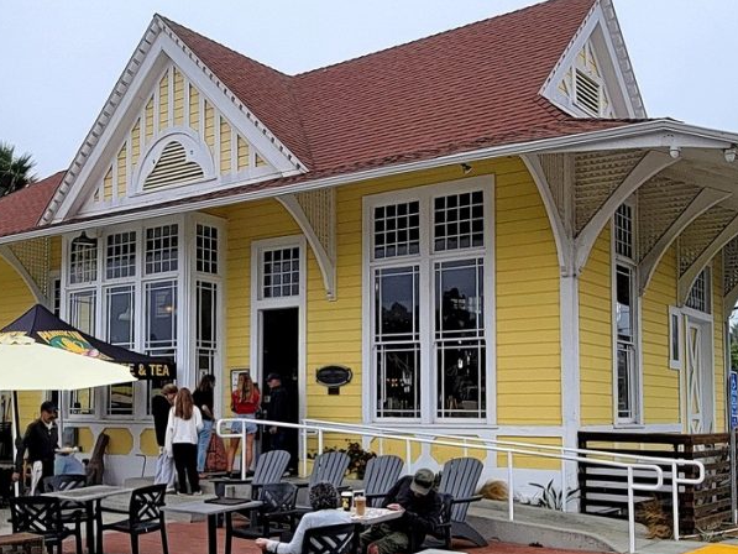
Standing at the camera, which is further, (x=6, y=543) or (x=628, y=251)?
(x=628, y=251)

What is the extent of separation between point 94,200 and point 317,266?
183 inches

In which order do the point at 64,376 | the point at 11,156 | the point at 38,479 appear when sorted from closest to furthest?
the point at 64,376 → the point at 38,479 → the point at 11,156

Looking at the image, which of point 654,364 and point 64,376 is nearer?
point 64,376

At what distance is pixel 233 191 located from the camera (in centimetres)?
1394

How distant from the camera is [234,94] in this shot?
14.7 meters

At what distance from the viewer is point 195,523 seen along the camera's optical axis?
12.0m

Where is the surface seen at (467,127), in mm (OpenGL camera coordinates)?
(1288, 1947, -13172)

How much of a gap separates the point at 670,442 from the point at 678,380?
474 cm

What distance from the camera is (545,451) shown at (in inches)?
456

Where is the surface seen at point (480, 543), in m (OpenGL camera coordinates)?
(1.12, -2.68, -10.17)

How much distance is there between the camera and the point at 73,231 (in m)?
15.7

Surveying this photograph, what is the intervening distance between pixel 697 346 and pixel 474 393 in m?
5.75

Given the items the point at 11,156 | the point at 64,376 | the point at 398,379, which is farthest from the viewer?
the point at 11,156

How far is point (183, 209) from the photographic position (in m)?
13.7

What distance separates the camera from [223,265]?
15.1m

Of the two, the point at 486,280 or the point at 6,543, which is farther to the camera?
the point at 486,280

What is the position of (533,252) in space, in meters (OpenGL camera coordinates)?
(1.96, 0.29, -12.11)

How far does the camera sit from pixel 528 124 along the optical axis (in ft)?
40.6

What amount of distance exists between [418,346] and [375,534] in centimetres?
472

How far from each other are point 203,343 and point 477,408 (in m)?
4.52

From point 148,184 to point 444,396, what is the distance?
6.16m

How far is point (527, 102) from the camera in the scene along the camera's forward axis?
1325cm
